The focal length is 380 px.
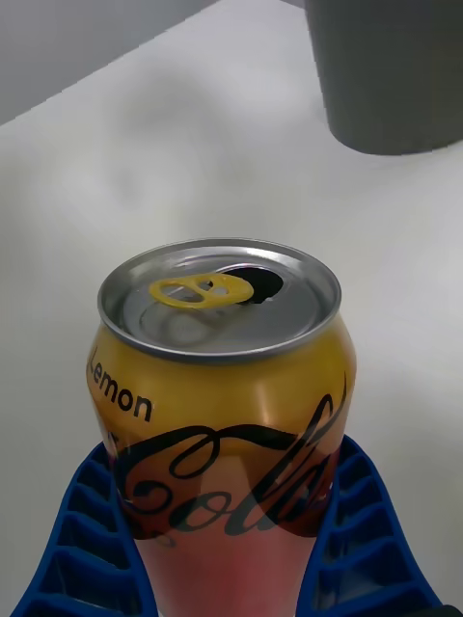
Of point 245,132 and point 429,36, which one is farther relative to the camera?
point 245,132

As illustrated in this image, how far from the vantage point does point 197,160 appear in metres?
0.454

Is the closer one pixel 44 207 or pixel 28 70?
pixel 44 207

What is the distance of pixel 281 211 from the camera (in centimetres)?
35.9

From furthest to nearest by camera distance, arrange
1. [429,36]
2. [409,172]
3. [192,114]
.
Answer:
[192,114] > [409,172] > [429,36]

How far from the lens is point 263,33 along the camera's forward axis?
0.594m

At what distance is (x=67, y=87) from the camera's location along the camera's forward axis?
2.446ft

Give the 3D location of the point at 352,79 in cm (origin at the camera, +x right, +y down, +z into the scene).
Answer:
(10.4, -19.4, 31.3)

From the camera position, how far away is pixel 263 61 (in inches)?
21.41

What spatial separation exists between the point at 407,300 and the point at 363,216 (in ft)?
0.306

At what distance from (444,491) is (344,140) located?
318mm

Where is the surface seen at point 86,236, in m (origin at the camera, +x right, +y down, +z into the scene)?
(-0.161, -0.086, 0.432)

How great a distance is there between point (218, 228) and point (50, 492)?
0.263 metres

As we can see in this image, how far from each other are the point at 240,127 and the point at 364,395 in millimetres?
366

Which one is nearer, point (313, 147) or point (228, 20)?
point (313, 147)

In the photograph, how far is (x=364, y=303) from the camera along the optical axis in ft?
0.911

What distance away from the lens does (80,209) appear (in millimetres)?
470

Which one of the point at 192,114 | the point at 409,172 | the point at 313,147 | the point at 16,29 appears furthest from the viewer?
the point at 16,29

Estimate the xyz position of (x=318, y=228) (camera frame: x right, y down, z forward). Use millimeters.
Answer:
(80, -73, 333)

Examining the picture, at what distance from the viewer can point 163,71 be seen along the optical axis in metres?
0.638

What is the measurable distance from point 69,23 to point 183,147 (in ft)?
1.474

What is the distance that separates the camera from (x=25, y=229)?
483 mm

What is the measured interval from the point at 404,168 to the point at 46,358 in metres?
0.367
